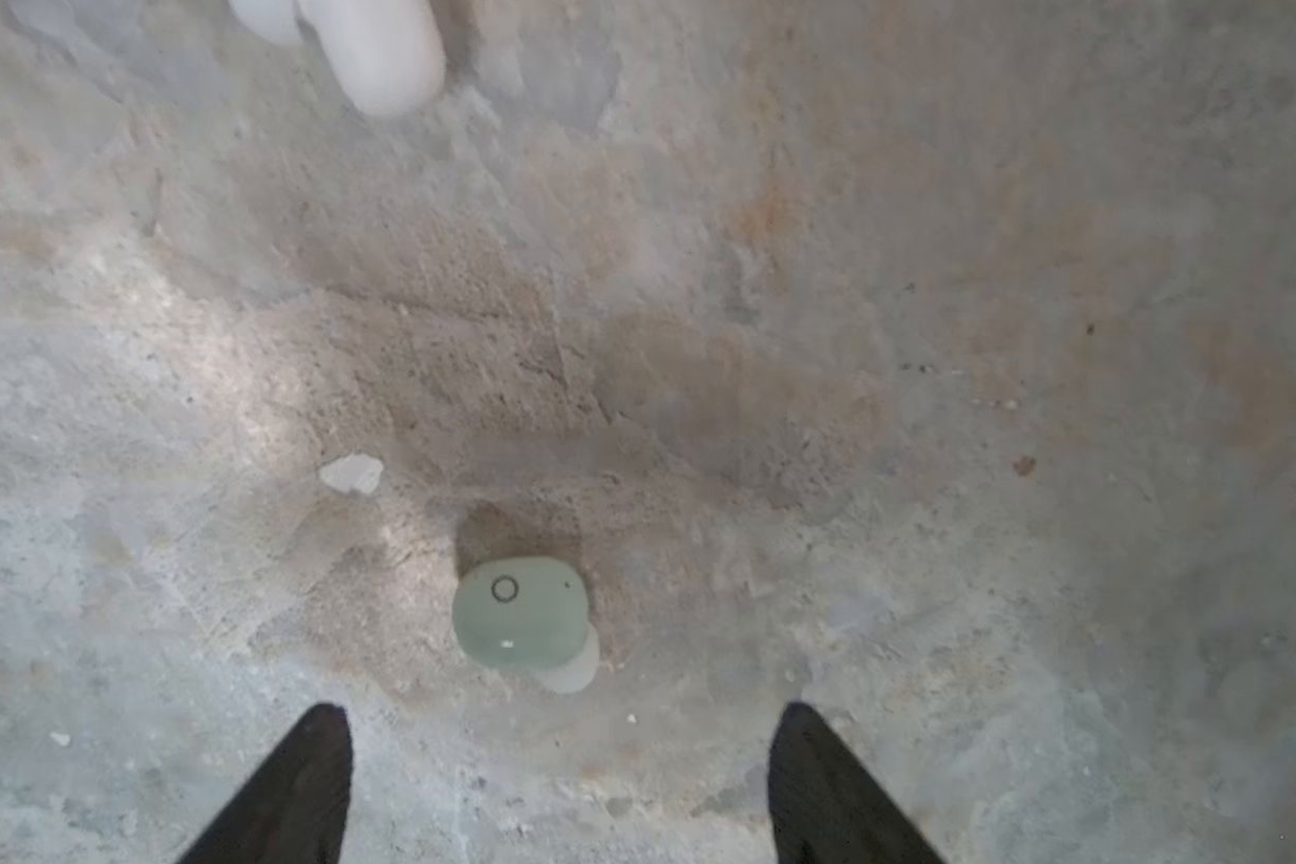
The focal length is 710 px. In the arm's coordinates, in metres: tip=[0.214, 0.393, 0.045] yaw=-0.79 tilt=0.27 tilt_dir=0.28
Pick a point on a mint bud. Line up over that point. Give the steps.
Mint bud: pixel (519, 616)
Where the gripper would land: (537, 624)
Offset right in the image ≈ -0.003 m
Offset up in the image ≈ 0.001 m
Image right, in the arm's axes = (cos(yaw), sin(yaw)) = (cos(-0.79), sin(-0.79)) = (0.704, -0.710)
Image up, in the arm's axes = (-sin(yaw), cos(yaw)) = (0.710, 0.704)
Move = offset right × image right + offset up × image up = -0.003 × (0.704, -0.710) + 0.001 × (0.710, 0.704) = (-0.001, 0.003) m
Target = tip + move = (0.214, 0.393) + (-0.001, 0.003) = (0.213, 0.396) m
Distance to move = √((-0.001)² + 0.003²) = 0.003 m
Already lined up (within 0.02 m)? 0.003 < 0.02, so yes
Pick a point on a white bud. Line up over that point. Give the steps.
White bud: pixel (364, 12)
Where the gripper would land: (537, 624)
Offset right in the image ≈ -0.022 m
Offset up in the image ≈ 0.087 m
Image right, in the arm's axes = (cos(yaw), sin(yaw)) = (cos(-0.79), sin(-0.79)) = (0.704, -0.710)
Image up, in the arm's axes = (-sin(yaw), cos(yaw)) = (0.710, 0.704)
Move = offset right × image right + offset up × image up = -0.022 × (0.704, -0.710) + 0.087 × (0.710, 0.704) = (0.046, 0.077) m
Target = tip + move = (0.214, 0.393) + (0.046, 0.077) = (0.260, 0.470) m
Distance to move = √(0.046² + 0.077²) = 0.090 m
Already lined up (within 0.02 m)? 0.090 ≥ 0.02, so no
